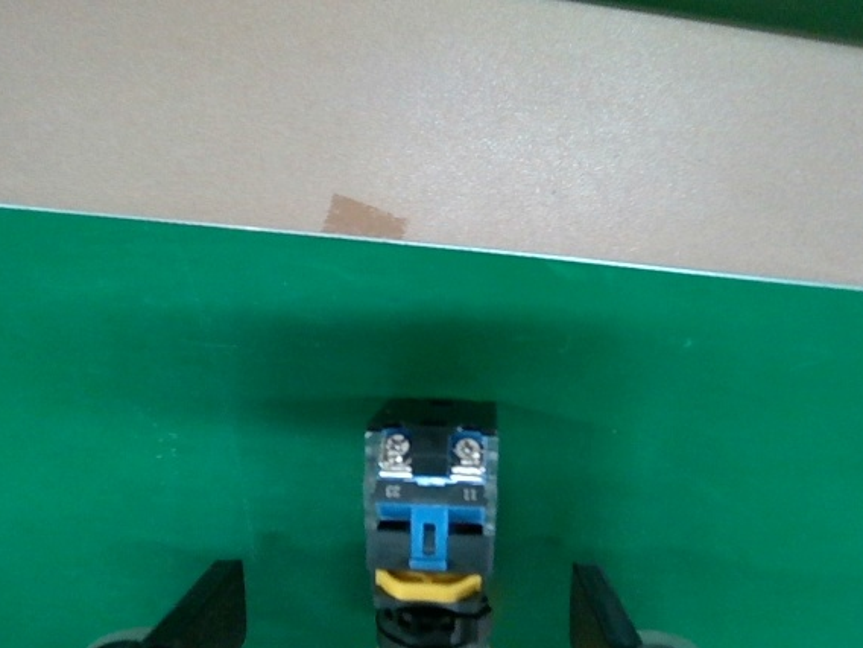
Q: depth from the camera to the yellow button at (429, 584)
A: about 0.133 m
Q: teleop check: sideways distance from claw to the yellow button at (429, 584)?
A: right: 0.005 m
